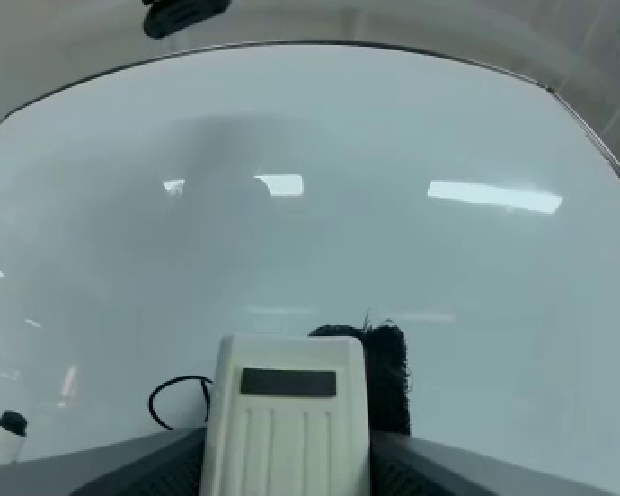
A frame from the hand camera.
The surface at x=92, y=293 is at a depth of 5.8 inches.
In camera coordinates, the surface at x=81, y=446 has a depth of 3.6 inches.
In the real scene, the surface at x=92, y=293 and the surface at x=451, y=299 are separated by 9.0 inches, point to point.
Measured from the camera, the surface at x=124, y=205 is 7.8 inches away.
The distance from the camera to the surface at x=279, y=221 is 7.2 inches.
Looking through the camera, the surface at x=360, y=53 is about 16.7 inches away.
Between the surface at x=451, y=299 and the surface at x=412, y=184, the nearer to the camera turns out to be the surface at x=451, y=299.
